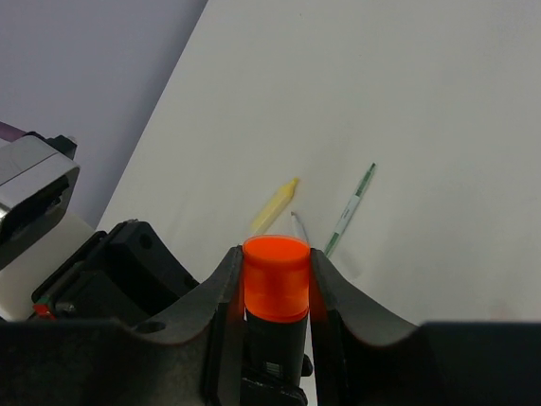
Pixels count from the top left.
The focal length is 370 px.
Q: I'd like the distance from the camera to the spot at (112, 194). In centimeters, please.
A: 73.2 cm
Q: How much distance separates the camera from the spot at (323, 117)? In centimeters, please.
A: 49.5 cm
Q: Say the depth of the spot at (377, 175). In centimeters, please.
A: 42.3 cm
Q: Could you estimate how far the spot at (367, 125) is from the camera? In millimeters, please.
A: 455 mm
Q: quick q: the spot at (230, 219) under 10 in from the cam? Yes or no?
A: no
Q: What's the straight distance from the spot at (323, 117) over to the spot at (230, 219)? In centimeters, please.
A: 18.6 cm
